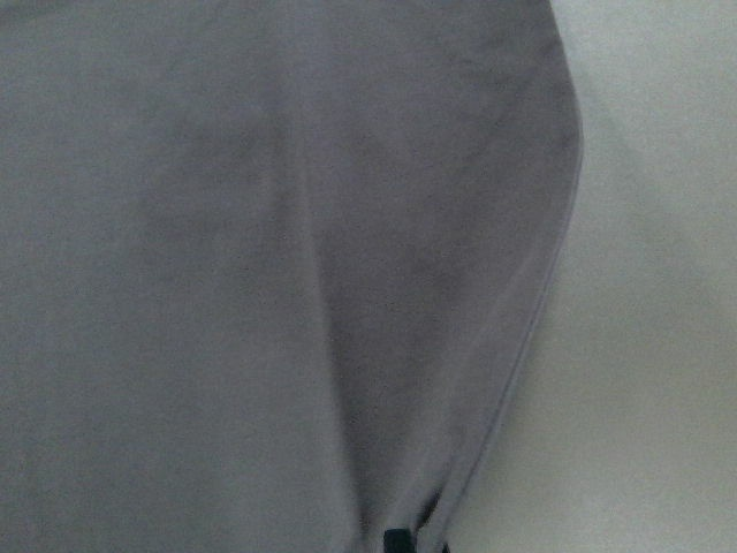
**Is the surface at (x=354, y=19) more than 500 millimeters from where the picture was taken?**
No.

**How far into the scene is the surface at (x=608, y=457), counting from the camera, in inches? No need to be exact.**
8 inches.

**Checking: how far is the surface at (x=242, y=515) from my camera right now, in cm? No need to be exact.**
23 centimeters.

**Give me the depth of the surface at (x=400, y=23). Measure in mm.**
239 millimeters.

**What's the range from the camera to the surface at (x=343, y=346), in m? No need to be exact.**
0.23 meters.

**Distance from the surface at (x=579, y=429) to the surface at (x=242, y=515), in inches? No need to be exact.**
6 inches.

